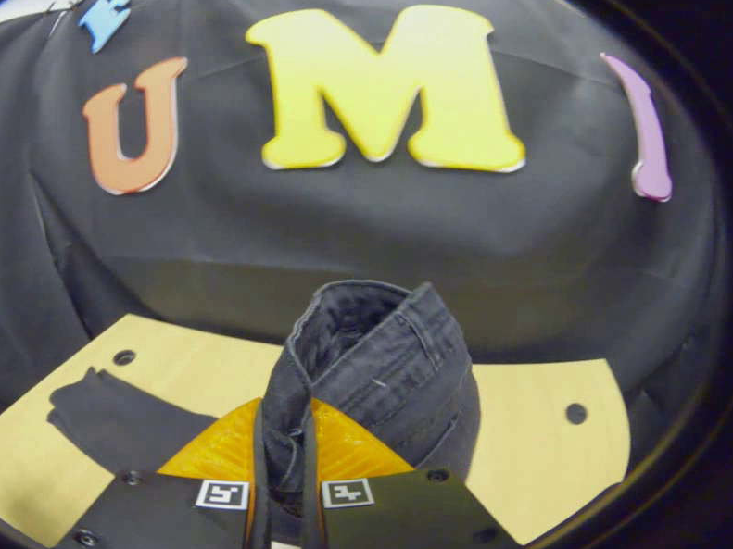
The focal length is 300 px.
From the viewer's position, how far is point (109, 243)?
1.487 ft

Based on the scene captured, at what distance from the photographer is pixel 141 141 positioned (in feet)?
1.210

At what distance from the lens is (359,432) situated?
0.331ft

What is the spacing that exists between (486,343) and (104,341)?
79.4 centimetres

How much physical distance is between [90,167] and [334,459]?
71.7 centimetres

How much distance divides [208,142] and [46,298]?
0.724 metres

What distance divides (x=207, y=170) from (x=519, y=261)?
51.2 cm

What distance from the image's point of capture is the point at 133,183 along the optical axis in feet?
1.326

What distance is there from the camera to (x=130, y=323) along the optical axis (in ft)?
1.736

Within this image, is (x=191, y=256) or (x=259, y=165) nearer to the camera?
(x=259, y=165)

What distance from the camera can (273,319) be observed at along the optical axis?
0.514 m

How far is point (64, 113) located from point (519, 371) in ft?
3.702

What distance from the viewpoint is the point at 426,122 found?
1.113ft

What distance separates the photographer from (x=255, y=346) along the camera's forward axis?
0.512 meters

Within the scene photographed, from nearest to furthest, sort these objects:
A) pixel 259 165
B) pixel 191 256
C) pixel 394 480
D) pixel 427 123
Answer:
1. pixel 394 480
2. pixel 427 123
3. pixel 259 165
4. pixel 191 256

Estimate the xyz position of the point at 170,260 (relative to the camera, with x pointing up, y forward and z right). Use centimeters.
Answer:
(3.2, 47.5, -36.8)

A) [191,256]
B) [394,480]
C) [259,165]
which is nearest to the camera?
[394,480]

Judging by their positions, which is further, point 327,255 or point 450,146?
point 327,255

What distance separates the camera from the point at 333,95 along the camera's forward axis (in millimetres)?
335

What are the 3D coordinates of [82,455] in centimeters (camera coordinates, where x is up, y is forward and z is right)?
(-30.7, 19.4, -37.1)

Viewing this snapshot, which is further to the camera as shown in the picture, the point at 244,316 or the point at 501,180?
the point at 244,316

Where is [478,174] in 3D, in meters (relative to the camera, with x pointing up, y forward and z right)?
(0.146, 0.360, 0.158)

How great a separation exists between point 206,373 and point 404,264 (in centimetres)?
38.8
